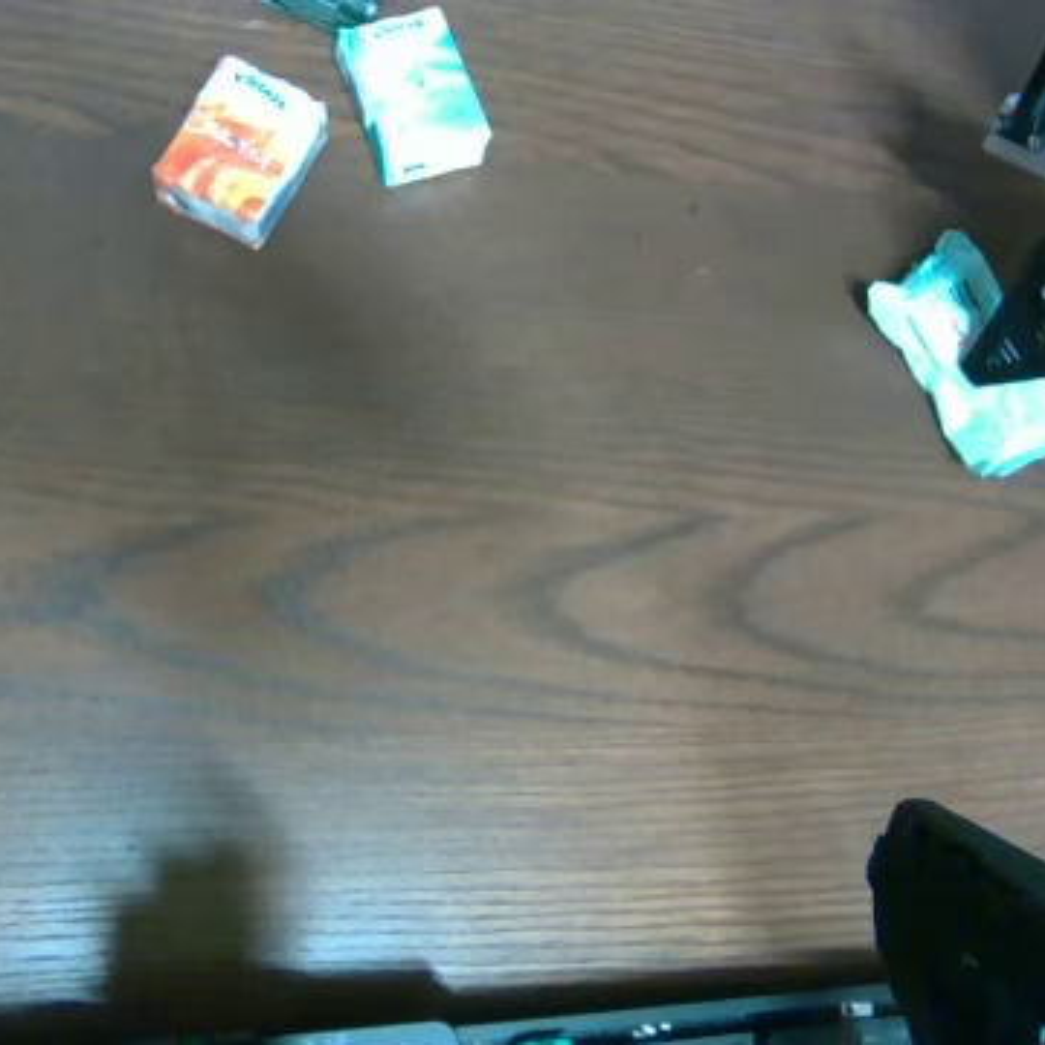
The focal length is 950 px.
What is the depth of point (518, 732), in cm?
41.5
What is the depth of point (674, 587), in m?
0.442
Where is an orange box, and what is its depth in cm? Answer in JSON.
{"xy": [256, 129], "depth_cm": 42.0}
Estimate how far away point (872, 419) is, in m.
0.480
